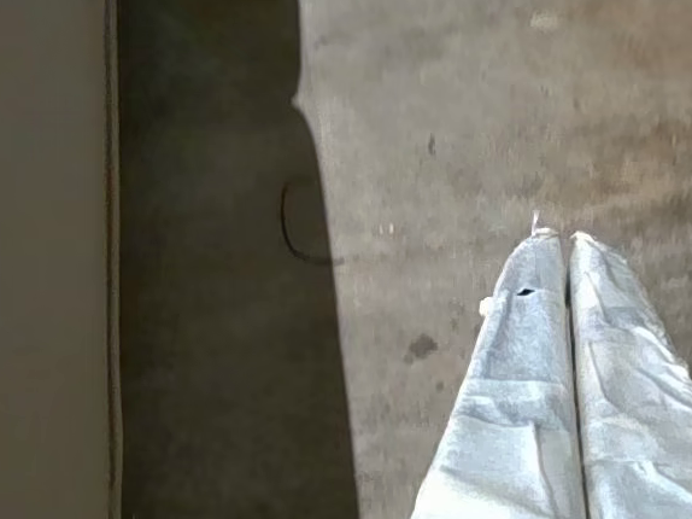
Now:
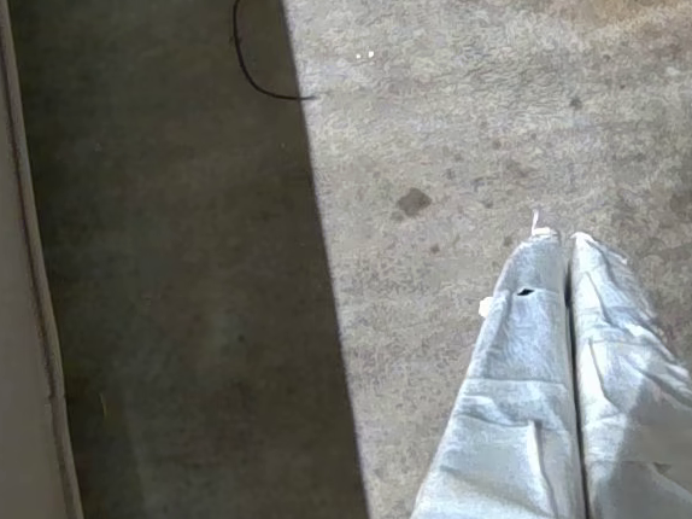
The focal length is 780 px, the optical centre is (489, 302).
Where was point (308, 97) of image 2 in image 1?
[337, 261]
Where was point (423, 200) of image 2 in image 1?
[431, 345]
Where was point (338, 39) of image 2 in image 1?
[365, 216]
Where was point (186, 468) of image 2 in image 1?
out of view
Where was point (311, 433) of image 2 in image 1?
out of view
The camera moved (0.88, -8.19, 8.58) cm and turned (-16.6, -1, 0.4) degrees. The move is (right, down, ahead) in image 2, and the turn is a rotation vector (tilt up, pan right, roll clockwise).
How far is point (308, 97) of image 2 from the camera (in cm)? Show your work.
In image 1: (337, 261)
Lens distortion: small
Without the rotation = (337, 261) rotated by (16.6, 1, -0.4) degrees = (341, 26)
Disparity in y = 26 − 97 = -71 px
Pixels from centre = 26 − 302 = -276 px
Depth = (focal length × move down − pixels from centre × move ahead) / disparity = (780 × (-8.19) − (-276) × 8.58) / (-71) = (-6388.2 − (-2368.08)) / (-71) = -4020.12 / (-71) = 56.6 cm
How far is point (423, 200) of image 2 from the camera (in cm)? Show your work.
In image 1: (431, 345)
Lens distortion: small
Without the rotation = (431, 345) rotated by (16.6, 1, -0.4) degrees = (443, 116)
Disparity in y = 116 − 200 = -84 px
Pixels from centre = 116 − 302 = -186 px
Depth = (focal length × move down − pixels from centre × move ahead) / disparity = (780 × (-8.19) − (-186) × 8.58) / (-84) = (-6388.2 − (-1595.88)) / (-84) = -4792.32 / (-84) = 57.1 cm
